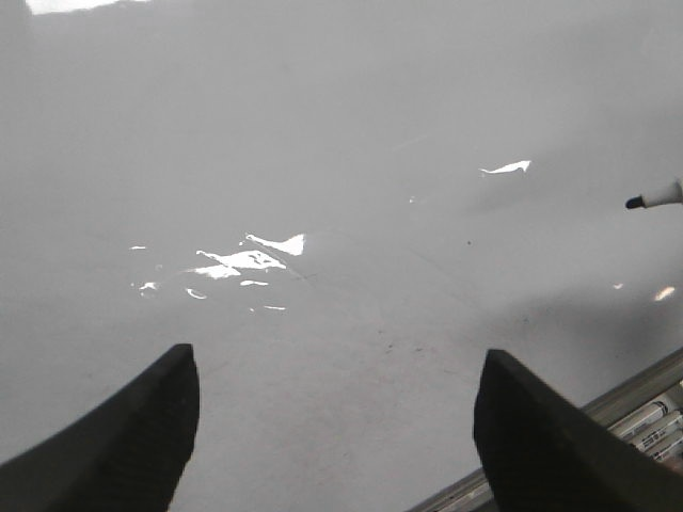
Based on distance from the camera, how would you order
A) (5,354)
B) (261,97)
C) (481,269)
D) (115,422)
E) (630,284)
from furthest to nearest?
(630,284) > (481,269) > (261,97) > (5,354) > (115,422)

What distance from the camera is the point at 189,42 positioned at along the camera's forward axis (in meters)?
0.242

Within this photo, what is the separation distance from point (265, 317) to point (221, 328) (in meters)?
0.021

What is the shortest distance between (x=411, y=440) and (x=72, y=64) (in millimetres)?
240

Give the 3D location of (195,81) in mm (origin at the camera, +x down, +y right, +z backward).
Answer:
(-70, -67, -243)

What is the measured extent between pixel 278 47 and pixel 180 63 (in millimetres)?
48

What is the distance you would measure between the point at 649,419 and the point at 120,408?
0.364m

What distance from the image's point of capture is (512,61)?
0.316 m

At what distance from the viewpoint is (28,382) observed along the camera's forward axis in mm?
212

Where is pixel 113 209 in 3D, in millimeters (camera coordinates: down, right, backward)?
(-11, -98, -227)

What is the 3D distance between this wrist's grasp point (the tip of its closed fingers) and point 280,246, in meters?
0.145

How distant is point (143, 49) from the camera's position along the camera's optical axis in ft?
0.767

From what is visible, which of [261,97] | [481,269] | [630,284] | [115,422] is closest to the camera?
[115,422]

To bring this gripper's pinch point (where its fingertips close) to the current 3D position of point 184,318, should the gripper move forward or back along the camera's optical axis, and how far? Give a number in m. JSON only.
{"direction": "forward", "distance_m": 0.120}

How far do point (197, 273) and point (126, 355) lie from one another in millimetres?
45

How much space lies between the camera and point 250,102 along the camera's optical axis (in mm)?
252

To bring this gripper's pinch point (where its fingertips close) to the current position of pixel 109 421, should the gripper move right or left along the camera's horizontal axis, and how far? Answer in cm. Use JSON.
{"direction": "left", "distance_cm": 3.5}

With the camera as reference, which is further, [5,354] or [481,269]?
[481,269]

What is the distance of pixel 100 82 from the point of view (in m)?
0.227

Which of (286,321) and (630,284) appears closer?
(286,321)

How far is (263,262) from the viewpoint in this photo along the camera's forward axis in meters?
0.252

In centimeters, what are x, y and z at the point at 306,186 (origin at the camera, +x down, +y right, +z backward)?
(-2.4, -1.8, -26.1)

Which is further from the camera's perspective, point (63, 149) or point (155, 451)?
point (63, 149)

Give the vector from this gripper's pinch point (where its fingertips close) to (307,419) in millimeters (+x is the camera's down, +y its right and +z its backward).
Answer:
(57, -16, -140)

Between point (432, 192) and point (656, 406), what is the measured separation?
0.218 metres

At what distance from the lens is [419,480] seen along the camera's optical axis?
0.279 meters

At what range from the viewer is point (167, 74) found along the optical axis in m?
0.238
